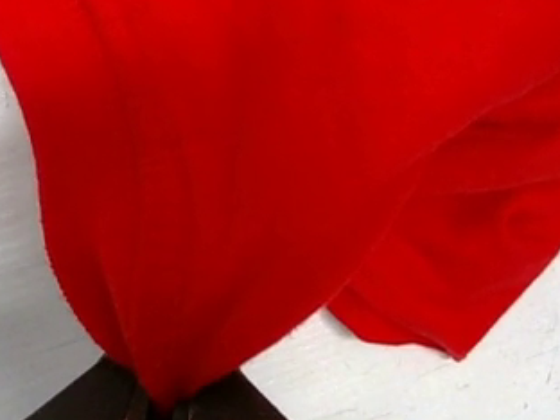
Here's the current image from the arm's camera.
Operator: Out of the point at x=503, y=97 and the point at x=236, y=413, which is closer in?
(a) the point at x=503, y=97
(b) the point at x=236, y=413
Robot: b
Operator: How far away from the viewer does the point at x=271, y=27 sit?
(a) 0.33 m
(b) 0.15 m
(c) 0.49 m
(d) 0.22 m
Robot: b
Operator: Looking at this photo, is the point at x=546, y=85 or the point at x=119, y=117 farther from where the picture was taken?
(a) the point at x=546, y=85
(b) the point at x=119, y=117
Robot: a
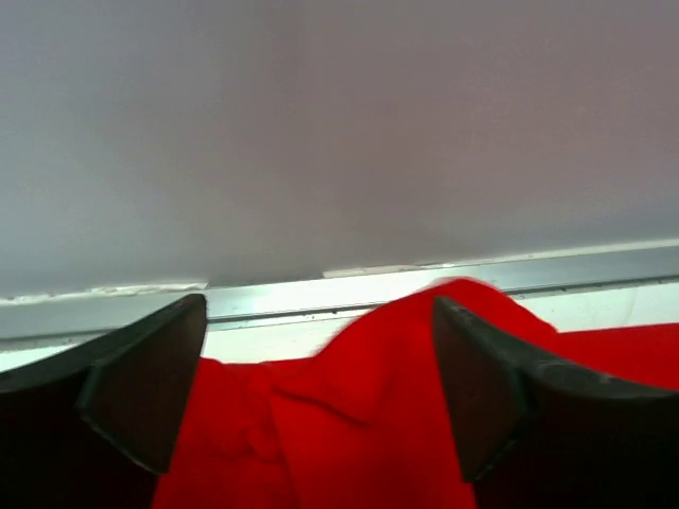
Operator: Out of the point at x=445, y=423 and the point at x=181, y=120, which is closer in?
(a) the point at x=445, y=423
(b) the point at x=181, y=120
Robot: b
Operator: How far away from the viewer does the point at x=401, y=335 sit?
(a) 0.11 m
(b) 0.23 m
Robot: b
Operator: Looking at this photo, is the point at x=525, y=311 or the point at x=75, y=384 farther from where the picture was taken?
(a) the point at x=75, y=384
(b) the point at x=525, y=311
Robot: b
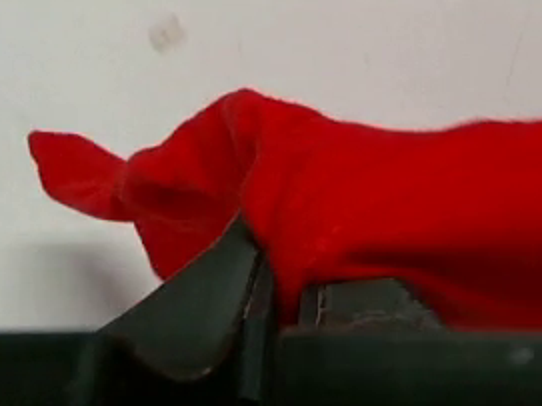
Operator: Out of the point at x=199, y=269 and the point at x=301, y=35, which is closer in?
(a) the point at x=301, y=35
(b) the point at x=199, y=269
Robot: b
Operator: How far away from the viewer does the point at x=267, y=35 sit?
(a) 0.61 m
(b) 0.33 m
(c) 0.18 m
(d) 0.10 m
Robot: a
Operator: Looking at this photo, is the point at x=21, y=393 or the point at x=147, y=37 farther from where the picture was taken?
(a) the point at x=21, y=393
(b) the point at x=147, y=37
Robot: b
